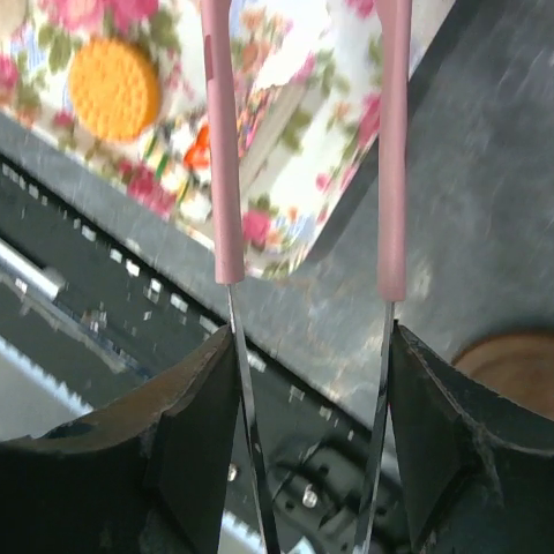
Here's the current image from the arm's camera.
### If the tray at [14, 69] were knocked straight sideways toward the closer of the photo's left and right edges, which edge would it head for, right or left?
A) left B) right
A) left

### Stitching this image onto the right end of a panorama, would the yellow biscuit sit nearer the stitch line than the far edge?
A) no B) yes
B) yes

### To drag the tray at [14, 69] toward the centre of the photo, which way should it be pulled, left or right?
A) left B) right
B) right

